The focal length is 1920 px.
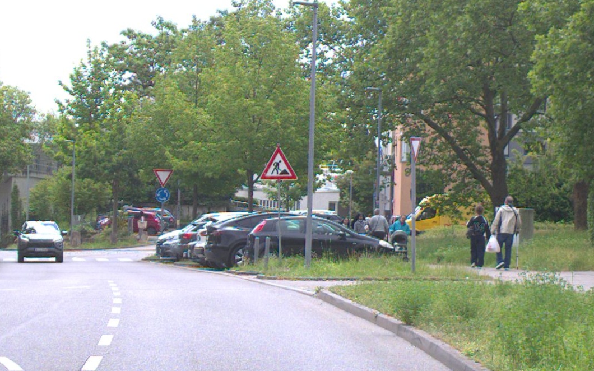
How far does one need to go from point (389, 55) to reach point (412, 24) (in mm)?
2179

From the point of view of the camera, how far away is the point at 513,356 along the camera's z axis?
15863mm

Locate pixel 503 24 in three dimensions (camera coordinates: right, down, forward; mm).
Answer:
(7364, -5698, 68635)

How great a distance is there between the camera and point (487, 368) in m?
15.5

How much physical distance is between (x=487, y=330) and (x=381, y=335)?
11.6 ft

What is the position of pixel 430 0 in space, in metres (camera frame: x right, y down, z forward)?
(5.04, -6.95, 72.79)

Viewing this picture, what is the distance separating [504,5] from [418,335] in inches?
1891

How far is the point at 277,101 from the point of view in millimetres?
63690

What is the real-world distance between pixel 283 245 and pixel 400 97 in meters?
33.0

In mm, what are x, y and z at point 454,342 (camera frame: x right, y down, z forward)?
(1490, 1476, 18165)

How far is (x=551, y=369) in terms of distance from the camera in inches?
554

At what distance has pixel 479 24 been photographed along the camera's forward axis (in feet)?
223

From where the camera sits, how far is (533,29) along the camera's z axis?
217ft

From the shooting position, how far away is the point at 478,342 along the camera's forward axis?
17.3 m

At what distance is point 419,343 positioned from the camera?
64.4 feet

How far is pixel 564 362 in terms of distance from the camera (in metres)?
14.1
